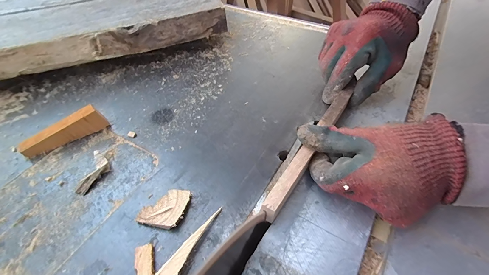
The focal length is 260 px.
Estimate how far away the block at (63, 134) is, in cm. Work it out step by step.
Edge pixels: (20, 153), (101, 113)
True size ≈ 11.7 cm
Apparent size = √((101 - 20)² + (153 - 113)²) = 90 px
Distance from the camera = focal length × true size / apparent size = 260 × 11.7 / 90 = 33.8 cm
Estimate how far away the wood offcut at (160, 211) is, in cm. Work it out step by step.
Edge pixels: (140, 223), (189, 190)
True size ≈ 6.3 cm
Apparent size = √((189 - 140)² + (223 - 190)²) = 59 px
Distance from the camera = focal length × true size / apparent size = 260 × 6.3 / 59 = 27.8 cm
